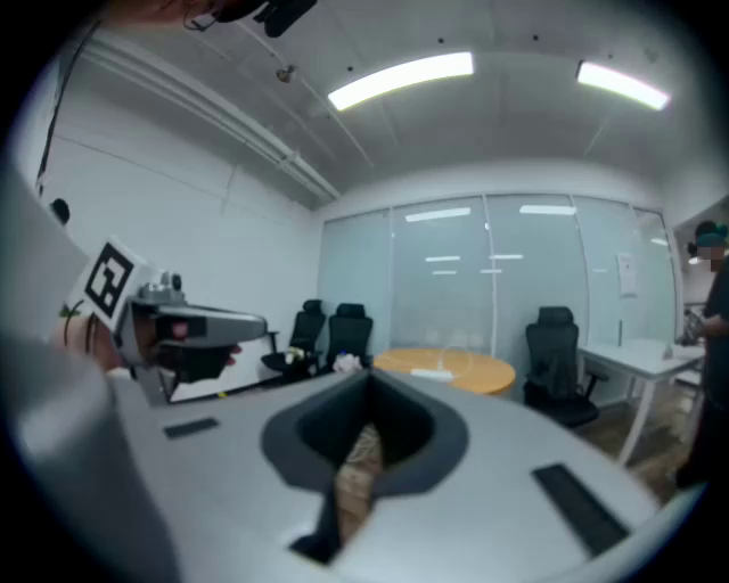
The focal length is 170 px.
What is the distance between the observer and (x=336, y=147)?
7.675 ft

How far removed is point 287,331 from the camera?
6.946 feet

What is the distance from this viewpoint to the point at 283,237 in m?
2.115

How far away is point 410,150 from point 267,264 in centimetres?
246.8

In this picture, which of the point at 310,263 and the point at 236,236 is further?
the point at 310,263

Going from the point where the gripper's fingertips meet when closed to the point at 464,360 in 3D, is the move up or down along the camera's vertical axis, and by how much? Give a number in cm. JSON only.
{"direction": "down", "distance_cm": 51.5}

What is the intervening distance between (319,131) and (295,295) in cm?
249.8

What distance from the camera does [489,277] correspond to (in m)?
1.471

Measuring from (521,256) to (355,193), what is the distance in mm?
2212

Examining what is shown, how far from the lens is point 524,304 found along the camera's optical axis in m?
1.284

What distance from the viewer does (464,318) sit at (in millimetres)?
1539

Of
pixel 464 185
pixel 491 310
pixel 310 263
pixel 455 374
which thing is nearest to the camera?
pixel 455 374

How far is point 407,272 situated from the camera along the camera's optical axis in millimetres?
1853

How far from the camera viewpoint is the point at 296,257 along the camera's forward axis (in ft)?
7.522

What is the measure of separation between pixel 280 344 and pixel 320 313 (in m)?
0.671

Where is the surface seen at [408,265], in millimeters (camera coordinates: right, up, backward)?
(438, 239, -1856)

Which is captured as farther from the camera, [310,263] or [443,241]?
[310,263]

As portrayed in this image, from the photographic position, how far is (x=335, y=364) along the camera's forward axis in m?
1.666

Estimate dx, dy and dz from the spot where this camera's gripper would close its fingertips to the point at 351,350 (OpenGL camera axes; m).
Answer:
(-0.182, -0.630, -1.686)

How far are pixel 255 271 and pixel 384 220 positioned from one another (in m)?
1.665

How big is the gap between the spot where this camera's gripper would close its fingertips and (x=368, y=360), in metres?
1.726

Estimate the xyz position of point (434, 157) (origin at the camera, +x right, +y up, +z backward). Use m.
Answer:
(0.859, 1.699, -1.845)

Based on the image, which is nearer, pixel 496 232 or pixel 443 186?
pixel 496 232

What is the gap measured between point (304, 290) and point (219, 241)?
1281 millimetres

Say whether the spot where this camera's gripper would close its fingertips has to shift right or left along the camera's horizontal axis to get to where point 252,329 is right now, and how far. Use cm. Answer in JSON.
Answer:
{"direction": "left", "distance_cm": 11.0}

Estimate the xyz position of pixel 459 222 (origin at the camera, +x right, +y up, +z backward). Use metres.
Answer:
(0.975, 0.697, -1.652)

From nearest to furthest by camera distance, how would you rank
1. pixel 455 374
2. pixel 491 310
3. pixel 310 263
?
pixel 455 374, pixel 491 310, pixel 310 263
